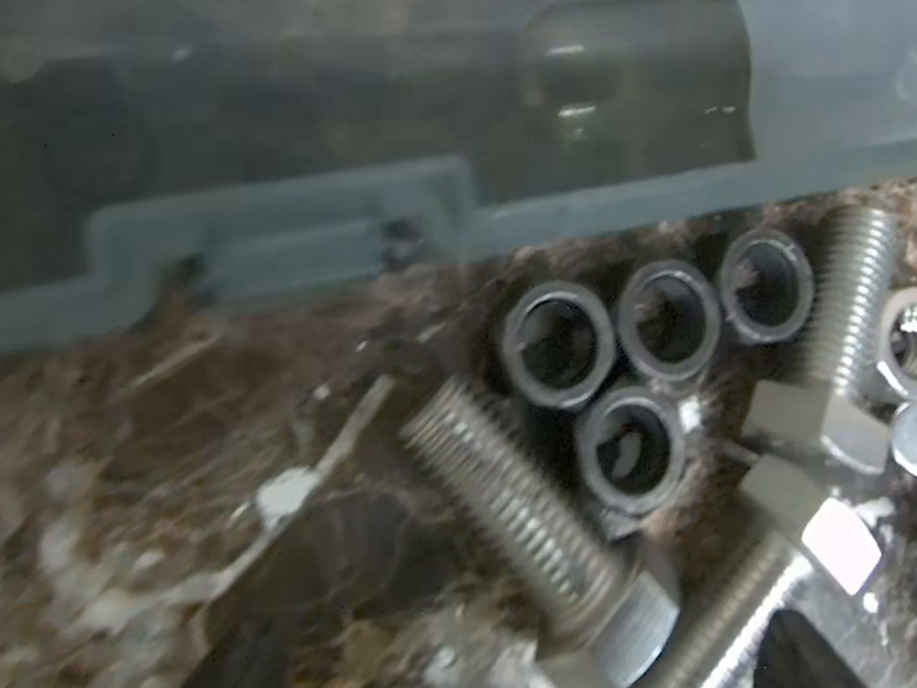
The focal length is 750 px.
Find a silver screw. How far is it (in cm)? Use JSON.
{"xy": [859, 234], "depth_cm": 14.8}
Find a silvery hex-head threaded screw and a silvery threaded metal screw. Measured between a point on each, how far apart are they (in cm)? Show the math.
Silvery hex-head threaded screw: at (602, 588), depth ~ 12.0 cm
Silvery threaded metal screw: at (462, 441), depth ~ 11.9 cm
Difference across the image ~ 3.2 cm
Depth difference = 12.0 - 11.9 = 0.1 cm
Straight-line distance = sqrt(difference across the image**2 + depth difference**2) = sqrt(3.2**2 + 0.1**2) = 3.2 cm
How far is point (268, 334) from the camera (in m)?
0.124
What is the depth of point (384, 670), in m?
0.123
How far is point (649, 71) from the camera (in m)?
0.147
